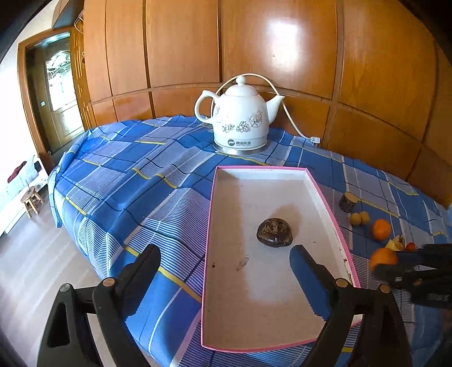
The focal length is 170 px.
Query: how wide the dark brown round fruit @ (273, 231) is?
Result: Around 0.047m, I'd say.
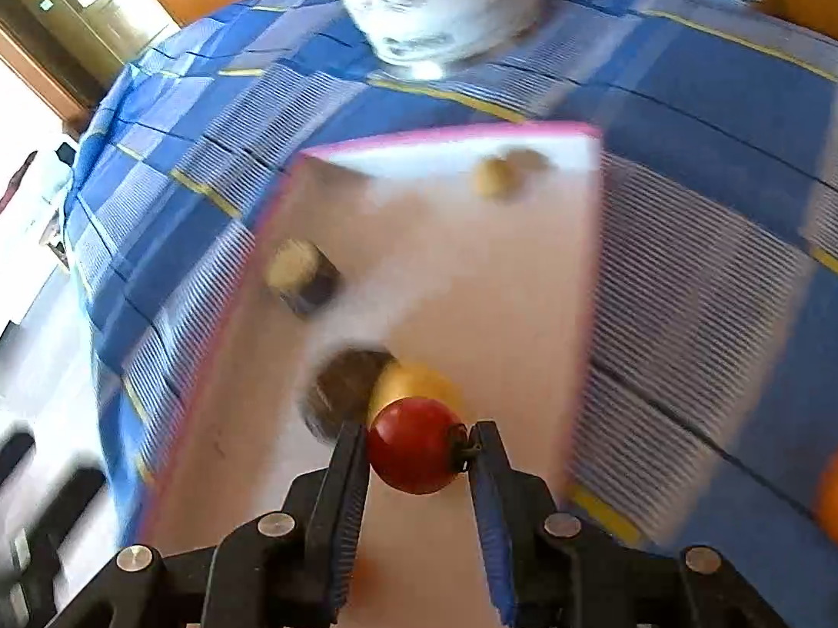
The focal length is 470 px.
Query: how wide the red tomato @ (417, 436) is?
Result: Around 0.022m, I'd say.
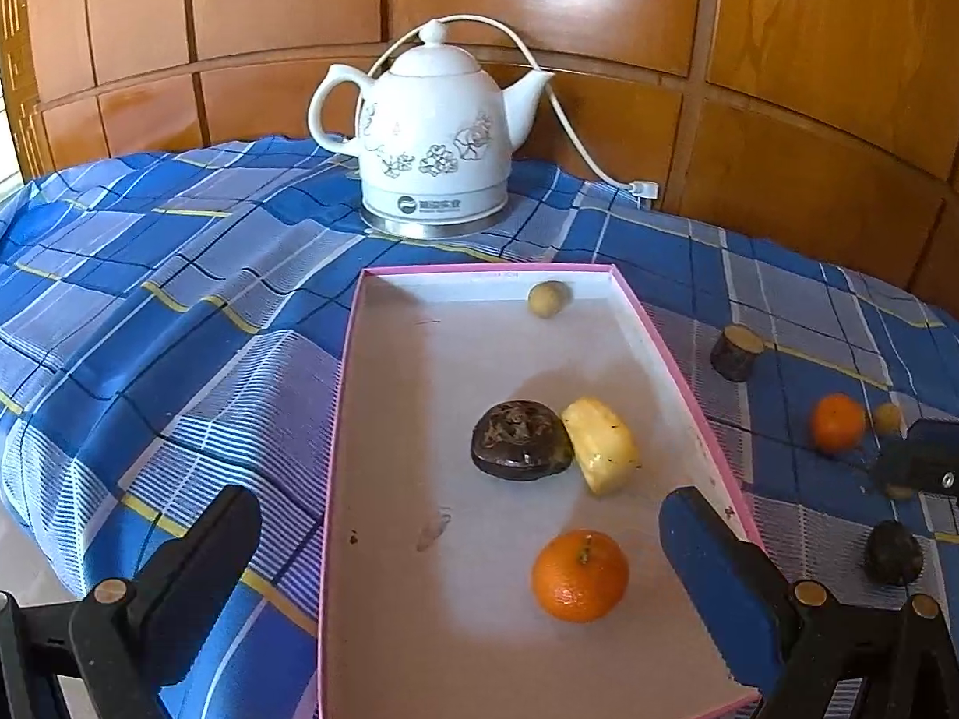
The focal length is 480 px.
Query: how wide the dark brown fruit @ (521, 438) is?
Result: Around 0.048m, I'd say.
